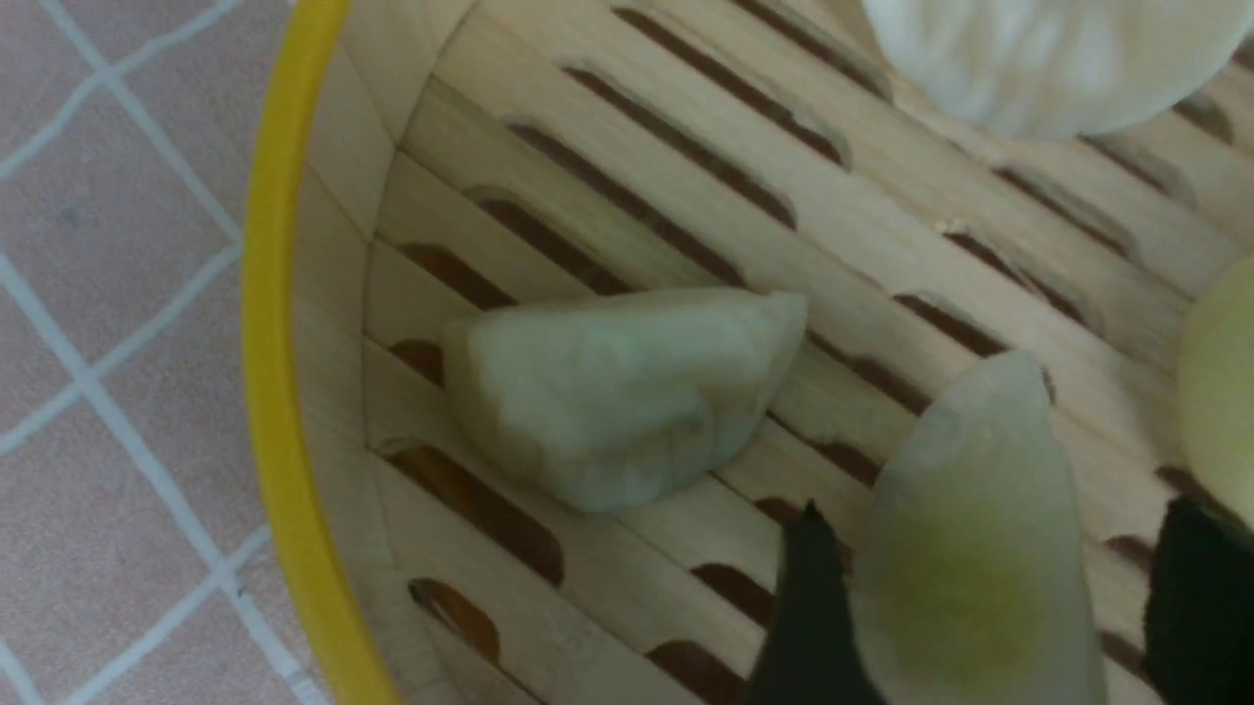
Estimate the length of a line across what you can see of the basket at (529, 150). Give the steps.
Physical span ≈ 15.7 cm
Edge pixels: (245, 352), (1174, 352)
Span in pixels = 1174 − 245 = 929 px
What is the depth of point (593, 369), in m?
0.151
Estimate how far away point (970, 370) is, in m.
0.160
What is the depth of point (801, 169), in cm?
17.2
